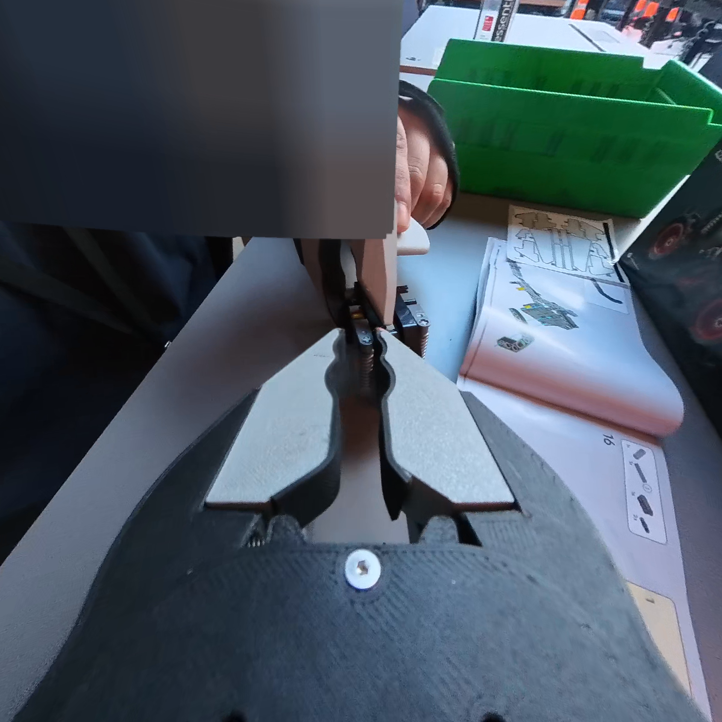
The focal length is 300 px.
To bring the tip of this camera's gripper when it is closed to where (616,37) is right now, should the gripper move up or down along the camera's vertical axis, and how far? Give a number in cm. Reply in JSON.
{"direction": "up", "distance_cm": 114.8}

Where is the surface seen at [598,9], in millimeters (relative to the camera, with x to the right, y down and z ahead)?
(2977, -4398, 3791)

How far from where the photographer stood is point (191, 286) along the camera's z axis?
301mm

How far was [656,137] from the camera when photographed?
28.6 cm

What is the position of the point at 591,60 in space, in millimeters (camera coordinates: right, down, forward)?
(298, -388, 391)

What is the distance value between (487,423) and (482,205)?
1.184ft

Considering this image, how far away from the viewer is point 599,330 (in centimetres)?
23.7

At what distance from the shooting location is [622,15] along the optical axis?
347.4 centimetres

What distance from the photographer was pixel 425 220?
22.6 cm

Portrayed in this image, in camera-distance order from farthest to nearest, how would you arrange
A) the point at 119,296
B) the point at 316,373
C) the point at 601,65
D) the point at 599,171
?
the point at 601,65, the point at 599,171, the point at 119,296, the point at 316,373

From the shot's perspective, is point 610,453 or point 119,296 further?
point 119,296

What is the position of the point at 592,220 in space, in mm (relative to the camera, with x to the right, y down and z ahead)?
(266, -161, 347)

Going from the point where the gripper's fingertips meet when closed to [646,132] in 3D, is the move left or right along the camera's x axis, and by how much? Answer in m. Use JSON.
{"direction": "right", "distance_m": 0.269}

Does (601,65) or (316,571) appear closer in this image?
(316,571)

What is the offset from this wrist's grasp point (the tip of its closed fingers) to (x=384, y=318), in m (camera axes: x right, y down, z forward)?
(0.013, -0.008, 0.002)

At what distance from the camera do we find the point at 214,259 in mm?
339

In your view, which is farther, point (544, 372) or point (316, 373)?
point (544, 372)

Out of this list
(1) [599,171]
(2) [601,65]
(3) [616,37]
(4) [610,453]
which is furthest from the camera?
(3) [616,37]

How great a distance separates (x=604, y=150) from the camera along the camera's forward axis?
0.305 meters

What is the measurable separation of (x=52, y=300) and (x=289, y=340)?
151 millimetres

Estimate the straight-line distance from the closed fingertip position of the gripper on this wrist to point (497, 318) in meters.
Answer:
0.115

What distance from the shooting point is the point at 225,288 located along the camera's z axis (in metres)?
0.263

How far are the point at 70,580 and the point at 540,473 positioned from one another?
20.9 cm

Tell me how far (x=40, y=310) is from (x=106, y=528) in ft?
0.479

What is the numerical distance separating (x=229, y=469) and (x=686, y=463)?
0.259 m

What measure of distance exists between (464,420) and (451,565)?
4.1 cm

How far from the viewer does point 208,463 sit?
0.072 metres
